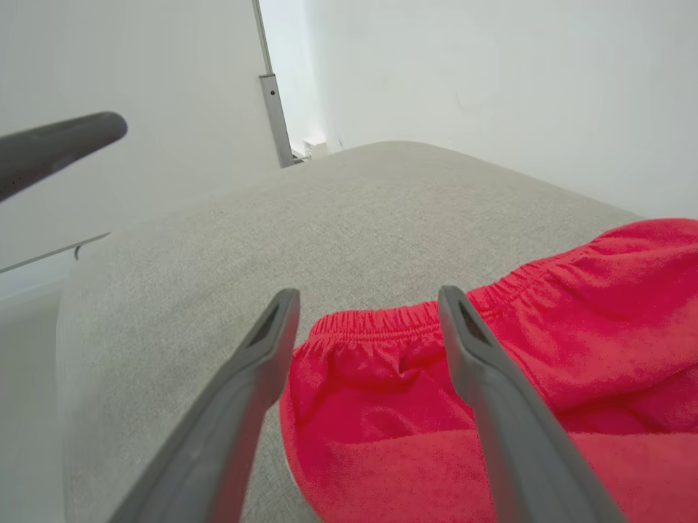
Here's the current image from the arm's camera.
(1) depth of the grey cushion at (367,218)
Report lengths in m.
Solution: 0.349
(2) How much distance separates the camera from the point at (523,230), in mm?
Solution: 280
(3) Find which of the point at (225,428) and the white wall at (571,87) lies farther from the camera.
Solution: white wall at (571,87)
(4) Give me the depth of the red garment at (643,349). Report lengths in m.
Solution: 0.146
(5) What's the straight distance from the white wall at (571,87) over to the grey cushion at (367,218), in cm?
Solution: 38.1
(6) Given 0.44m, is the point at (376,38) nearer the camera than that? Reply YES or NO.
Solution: NO
